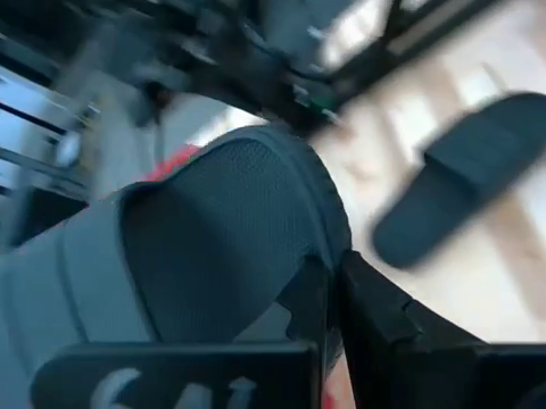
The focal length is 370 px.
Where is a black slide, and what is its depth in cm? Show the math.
Pixel: (497, 140)
Edge pixels: (435, 143), (488, 202)
Span in pixels = √((488 − 435)² + (202 − 143)²) = 79 px
True span ≈ 8.1 cm
Distance = focal length × true span ÷ span in pixels = 370 × 8.1 ÷ 79 = 37.9 cm
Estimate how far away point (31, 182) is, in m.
3.469
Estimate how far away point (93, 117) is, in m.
4.112
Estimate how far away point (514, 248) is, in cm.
36.8
